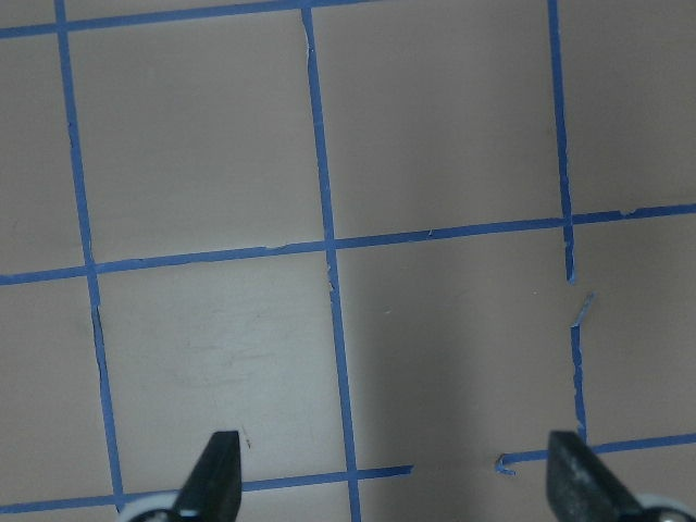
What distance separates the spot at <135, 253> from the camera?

The spot at <135, 253> sits about 19.9 in away.

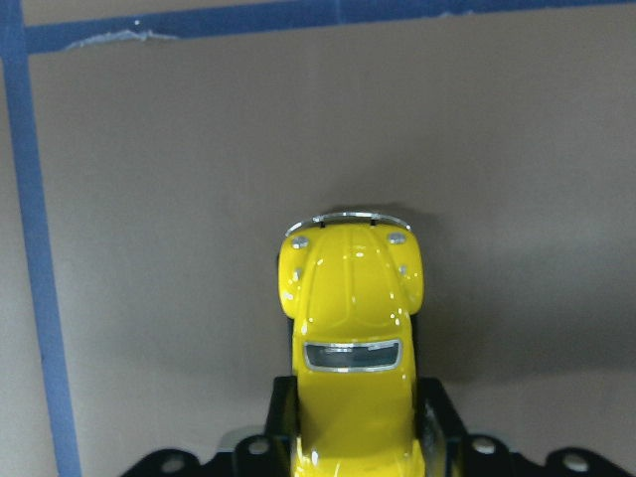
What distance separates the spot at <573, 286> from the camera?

The spot at <573, 286> sits about 6.8 in away.

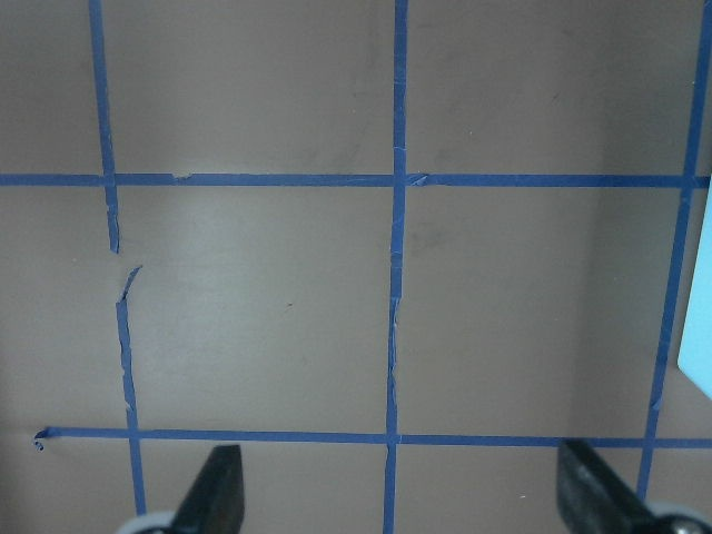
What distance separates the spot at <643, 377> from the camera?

The spot at <643, 377> sits about 18.4 in away.

